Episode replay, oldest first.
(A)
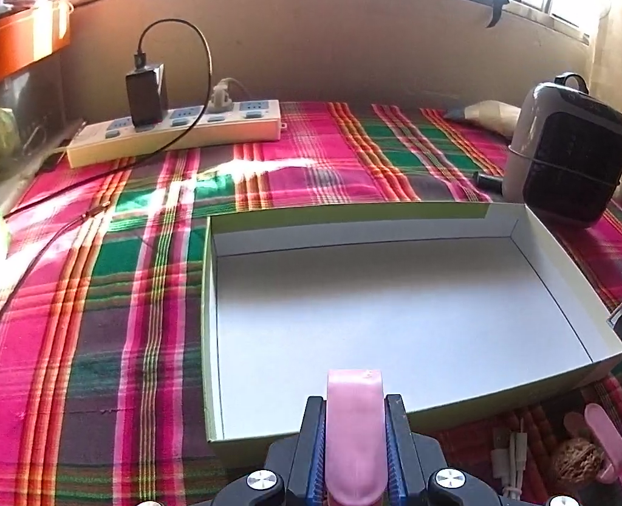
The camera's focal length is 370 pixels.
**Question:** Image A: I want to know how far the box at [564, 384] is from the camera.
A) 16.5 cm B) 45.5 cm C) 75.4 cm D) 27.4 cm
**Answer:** A)

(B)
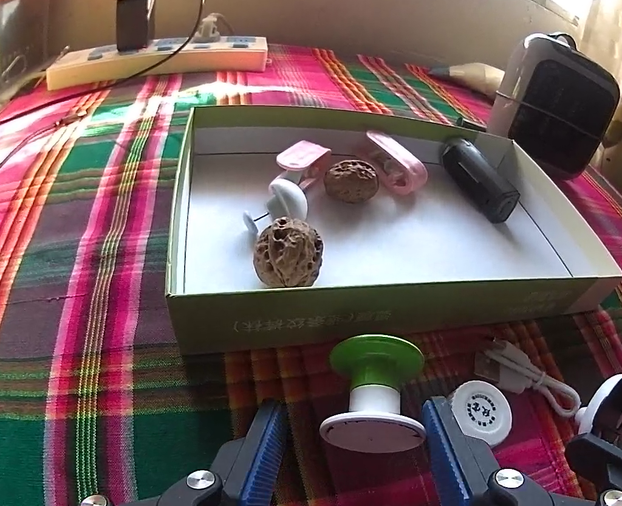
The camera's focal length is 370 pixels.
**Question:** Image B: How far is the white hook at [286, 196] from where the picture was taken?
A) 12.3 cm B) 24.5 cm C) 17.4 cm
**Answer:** C)

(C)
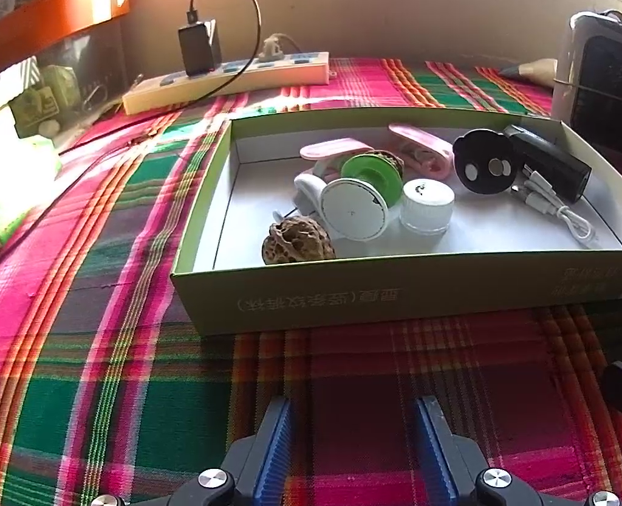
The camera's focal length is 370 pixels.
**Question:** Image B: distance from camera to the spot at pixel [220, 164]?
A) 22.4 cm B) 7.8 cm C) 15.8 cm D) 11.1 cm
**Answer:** A)

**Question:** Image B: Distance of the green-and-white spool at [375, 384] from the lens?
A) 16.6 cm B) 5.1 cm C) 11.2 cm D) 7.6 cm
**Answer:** C)

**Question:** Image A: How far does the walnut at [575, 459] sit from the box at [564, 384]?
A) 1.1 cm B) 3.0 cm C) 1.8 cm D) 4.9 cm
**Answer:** D)

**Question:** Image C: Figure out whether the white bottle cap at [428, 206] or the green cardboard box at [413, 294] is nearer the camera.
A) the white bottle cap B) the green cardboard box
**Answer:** B)

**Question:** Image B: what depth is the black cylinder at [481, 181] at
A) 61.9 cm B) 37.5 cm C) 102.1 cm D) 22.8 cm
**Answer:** D)

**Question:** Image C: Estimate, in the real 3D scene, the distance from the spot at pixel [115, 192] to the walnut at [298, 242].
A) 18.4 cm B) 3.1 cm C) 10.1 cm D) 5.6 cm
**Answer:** A)

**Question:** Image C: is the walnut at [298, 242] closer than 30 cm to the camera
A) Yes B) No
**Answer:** A)

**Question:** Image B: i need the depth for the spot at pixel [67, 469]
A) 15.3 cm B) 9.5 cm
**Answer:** B)

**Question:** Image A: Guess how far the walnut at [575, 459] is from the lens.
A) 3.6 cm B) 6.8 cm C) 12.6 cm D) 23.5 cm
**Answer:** C)

